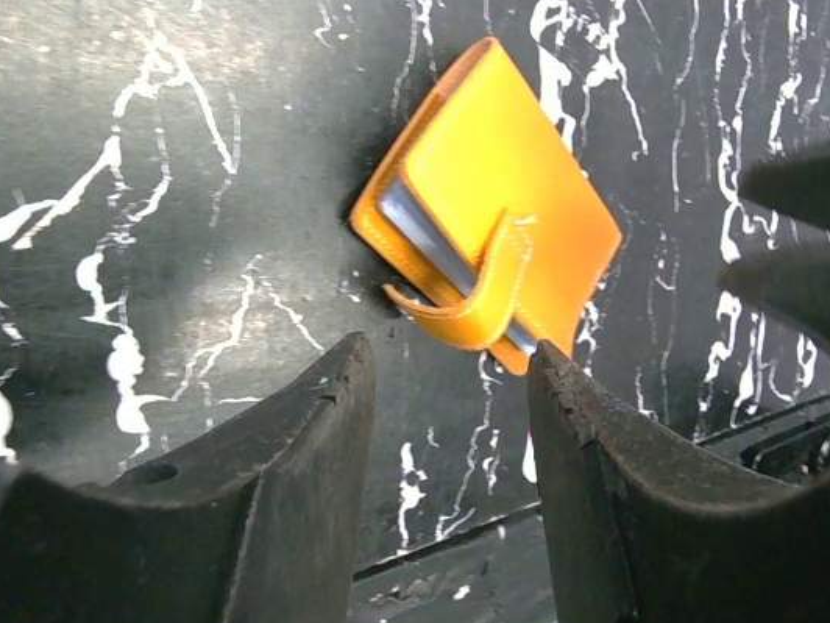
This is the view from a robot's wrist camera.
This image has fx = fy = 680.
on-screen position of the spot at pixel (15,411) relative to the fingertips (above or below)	below
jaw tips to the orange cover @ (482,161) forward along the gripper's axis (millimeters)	87
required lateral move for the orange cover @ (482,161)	right
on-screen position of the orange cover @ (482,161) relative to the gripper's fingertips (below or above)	above
